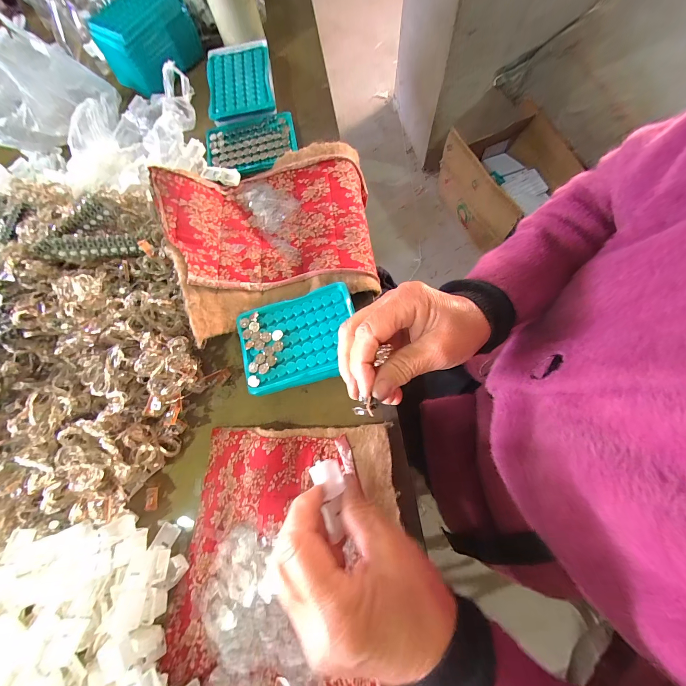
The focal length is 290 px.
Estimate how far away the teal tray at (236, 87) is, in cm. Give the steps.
Opposite edges: (241, 45), (241, 118)
Real size ≈ 11.1 cm
Size in the image = 118 − 45 = 73 px
Depth = focal length × real size / size in the image = 290 × 11.1 / 73 = 44.1 cm
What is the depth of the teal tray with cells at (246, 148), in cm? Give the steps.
Opposite edges: (206, 157), (296, 136)
Real size ≈ 13.5 cm
Size in the image = √((296 − 206)² + (157 − 136)²) = 92 px
Depth = focal length × real size / size in the image = 290 × 13.5 / 92 = 42.6 cm
